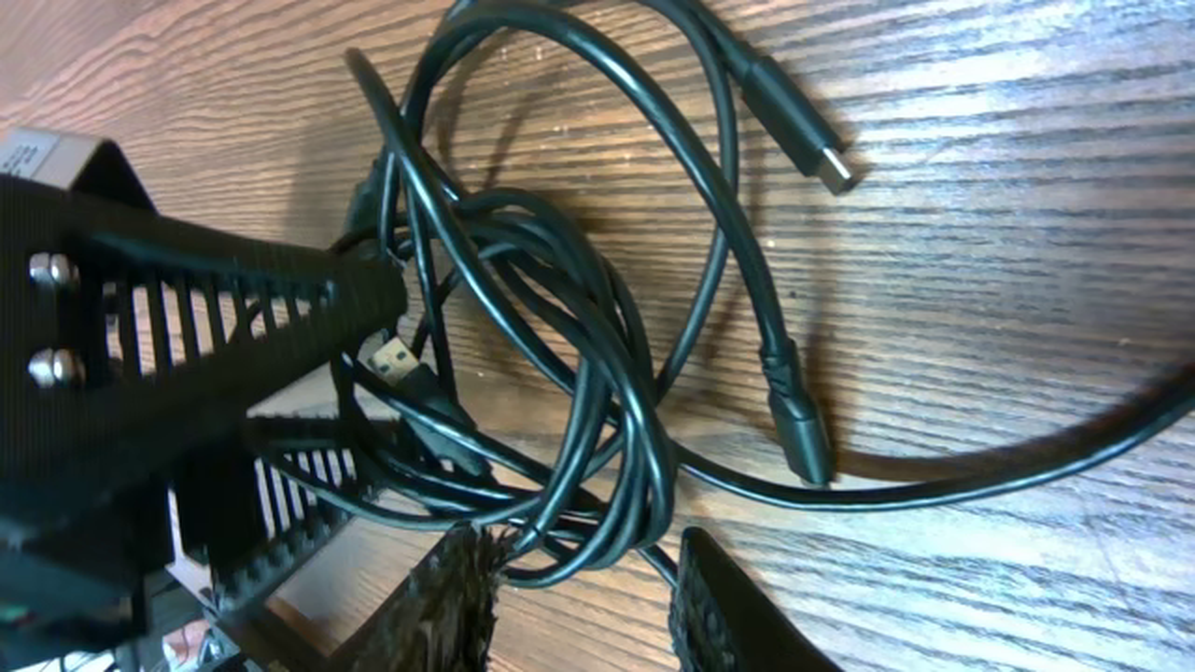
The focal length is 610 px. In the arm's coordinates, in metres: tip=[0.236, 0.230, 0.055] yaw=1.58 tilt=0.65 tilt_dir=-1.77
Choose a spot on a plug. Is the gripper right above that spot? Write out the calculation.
Plug: pixel (803, 435)
Spot straight below the gripper: (755, 413)
Gap right in the image ≈ 0.014 m
Gap up in the image ≈ 0.003 m
Image right, in the arm's axes = (cos(yaw), sin(yaw)) = (cos(1.58), sin(1.58)) = (-0.009, 1.000)
Image up, in the arm's axes = (-sin(yaw), cos(yaw)) = (-1.000, -0.009)
Move = gap right × image right + gap up × image up = 0.014 × (-0.009, 1.000) + 0.003 × (-1.000, -0.009) = (-0.003, 0.014) m
Target = tip + move = (0.236, 0.230) + (-0.003, 0.014) = (0.233, 0.244) m
Length of the move = √((-0.003)² + 0.014²) = 0.014 m
Lined up (within 0.02 m)? 0.014 < 0.02, so yes
